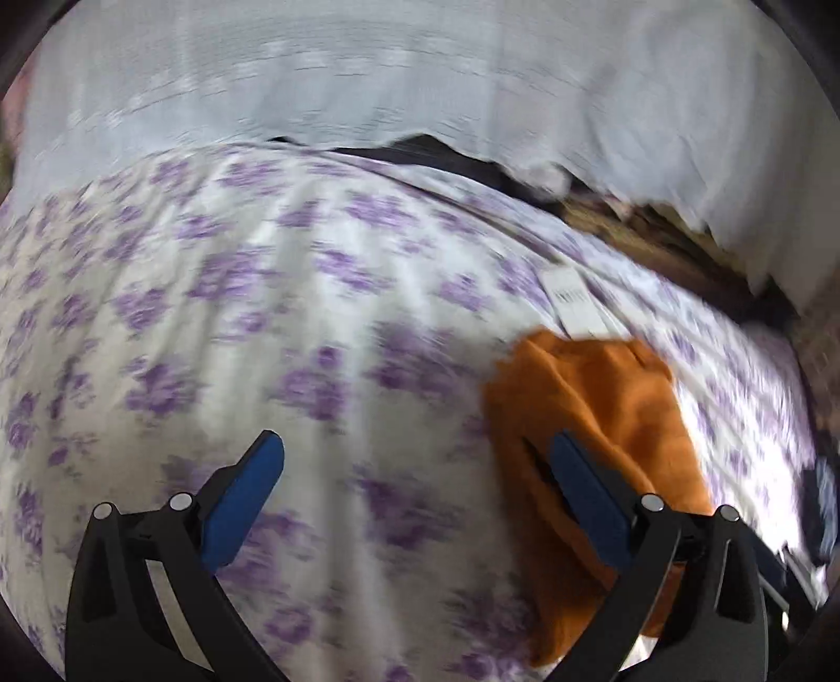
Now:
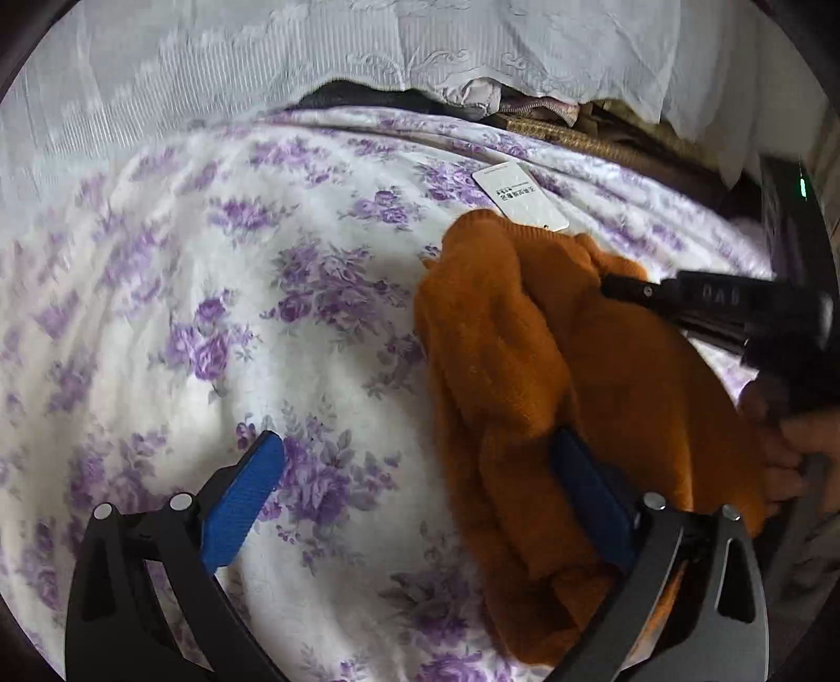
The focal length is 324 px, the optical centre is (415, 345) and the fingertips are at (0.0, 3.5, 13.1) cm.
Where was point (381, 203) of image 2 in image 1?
[463, 288]
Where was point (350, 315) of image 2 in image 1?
[436, 391]
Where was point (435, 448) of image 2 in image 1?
[493, 506]
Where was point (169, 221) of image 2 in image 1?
[271, 252]
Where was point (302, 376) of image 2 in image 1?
[394, 434]
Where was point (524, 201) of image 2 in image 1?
[575, 306]
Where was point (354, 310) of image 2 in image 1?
[439, 388]
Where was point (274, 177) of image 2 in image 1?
[371, 235]
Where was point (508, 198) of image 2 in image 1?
[563, 301]
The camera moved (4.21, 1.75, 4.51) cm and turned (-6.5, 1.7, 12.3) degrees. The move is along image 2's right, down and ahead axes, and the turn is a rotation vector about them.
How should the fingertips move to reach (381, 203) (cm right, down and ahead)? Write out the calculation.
Same point in image 1: (463, 288)
Lens distortion: small
With the camera's turn undone = (463, 288) rotated by (6.5, -1.7, -12.3) degrees = (437, 241)
Disparity in x = 437 - 381 = 56 px
Pixels from centre = 437 - 415 = 22 px
Depth = (focal length * move right - pixels from centre * move ahead) / disparity = (324 * 4.21 - 22 * 4.51) / 56 = (1364.04 - 99.22) / 56 = 1264.82 / 56 = 22.6 cm
Right of the camera ≈ -2.5 cm
Down from the camera ≈ -10.7 cm
From the fingertips = (right, down, depth) - fingertips = (-2.5, -10.7, 22.6) - (0.0, 3.5, 13.1) = (-2.5, -14.2, 9.5) cm
Between the fingers? no
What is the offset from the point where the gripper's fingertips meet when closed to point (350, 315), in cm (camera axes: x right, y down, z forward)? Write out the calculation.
Same point in image 1: (436, 391)
Lens distortion: small
With the camera's turn undone = (436, 391) rotated by (6.5, -1.7, -12.3) degrees = (432, 350)
Disparity in x = 432 - 350 = 82 px
Pixels from centre = 432 - 415 = 17 px
Depth = (focal length * move right - pixels from centre * move ahead) / disparity = (324 * 4.21 - 17 * 4.51) / 82 = (1364.04 - 76.67) / 82 = 1287.37 / 82 = 15.7 cm
Right of the camera = (x - centre x) * depth / focal length = (350 - 415) * 15.7 / 324 = -3.1 cm
Down from the camera = (y - centre y) * depth / focal length = (315 - 345) * 15.7 / 324 = -1.5 cm
From the fingertips = (right, down, depth) - fingertips = (-3.1, -1.5, 15.7) - (0.0, 3.5, 13.1) = (-3.1, -5.0, 2.6) cm
Between the fingers? no
